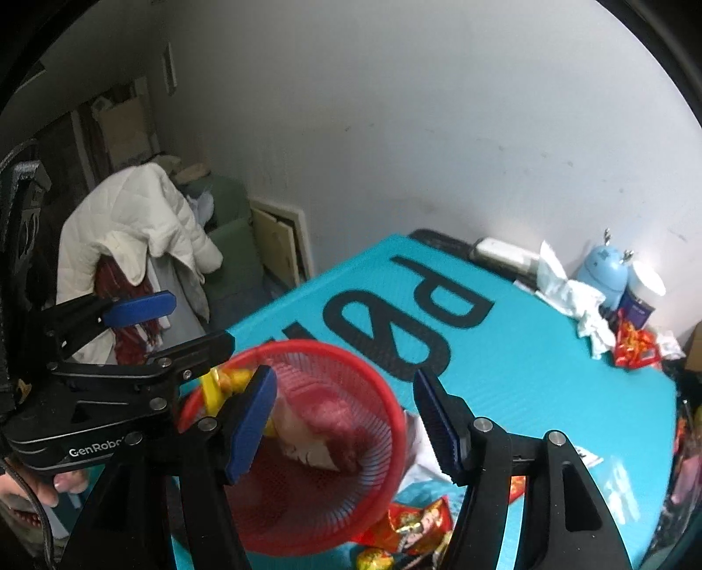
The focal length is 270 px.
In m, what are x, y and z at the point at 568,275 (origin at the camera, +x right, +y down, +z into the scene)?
(0.376, -0.041, 0.341)

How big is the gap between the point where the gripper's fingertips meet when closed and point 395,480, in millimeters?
83

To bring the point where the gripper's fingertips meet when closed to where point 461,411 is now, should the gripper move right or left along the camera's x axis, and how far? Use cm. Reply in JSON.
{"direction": "right", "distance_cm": 3.9}

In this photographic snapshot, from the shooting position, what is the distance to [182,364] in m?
0.106

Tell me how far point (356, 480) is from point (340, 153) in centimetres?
64.0

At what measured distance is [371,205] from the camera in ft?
1.994

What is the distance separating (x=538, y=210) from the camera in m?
0.337

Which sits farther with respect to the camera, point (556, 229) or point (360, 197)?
point (360, 197)

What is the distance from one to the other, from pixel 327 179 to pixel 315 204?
4.15 inches

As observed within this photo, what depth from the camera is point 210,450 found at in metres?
0.063

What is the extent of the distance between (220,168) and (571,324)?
1.451m

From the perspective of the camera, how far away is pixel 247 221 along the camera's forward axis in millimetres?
1002

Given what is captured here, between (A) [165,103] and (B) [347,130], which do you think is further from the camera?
(A) [165,103]

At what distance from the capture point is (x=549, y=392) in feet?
0.717

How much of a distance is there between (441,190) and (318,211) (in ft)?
1.337

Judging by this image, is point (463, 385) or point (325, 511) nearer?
point (325, 511)

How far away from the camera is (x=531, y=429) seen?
7.66 inches

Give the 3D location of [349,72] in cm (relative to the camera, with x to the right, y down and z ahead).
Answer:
(0.7, -48.4, 42.5)

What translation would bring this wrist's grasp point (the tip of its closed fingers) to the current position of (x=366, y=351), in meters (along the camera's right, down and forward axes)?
(0.021, 0.021, 0.164)

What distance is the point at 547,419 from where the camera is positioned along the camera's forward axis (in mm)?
196

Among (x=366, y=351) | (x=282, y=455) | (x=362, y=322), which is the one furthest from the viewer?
(x=362, y=322)

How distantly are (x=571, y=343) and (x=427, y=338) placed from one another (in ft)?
0.661

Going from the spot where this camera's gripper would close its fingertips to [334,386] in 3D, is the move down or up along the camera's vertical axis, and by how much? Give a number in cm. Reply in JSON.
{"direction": "down", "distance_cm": 4.1}

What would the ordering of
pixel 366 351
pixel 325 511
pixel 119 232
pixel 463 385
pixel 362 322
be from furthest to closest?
1. pixel 119 232
2. pixel 362 322
3. pixel 366 351
4. pixel 463 385
5. pixel 325 511

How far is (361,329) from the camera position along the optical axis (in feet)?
1.045

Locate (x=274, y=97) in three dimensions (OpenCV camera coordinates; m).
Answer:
(-0.211, -0.600, 0.619)

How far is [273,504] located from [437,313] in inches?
10.98
